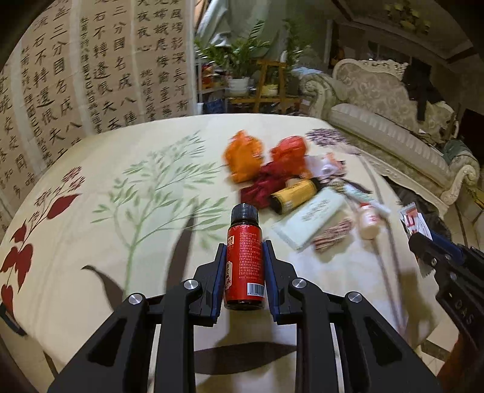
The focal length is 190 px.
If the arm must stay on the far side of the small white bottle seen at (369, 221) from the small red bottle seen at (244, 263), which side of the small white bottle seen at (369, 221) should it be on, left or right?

right

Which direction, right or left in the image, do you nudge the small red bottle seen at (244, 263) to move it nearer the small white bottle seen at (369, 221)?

right

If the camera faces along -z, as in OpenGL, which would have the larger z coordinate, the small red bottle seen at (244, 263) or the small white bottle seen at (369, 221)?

the small red bottle

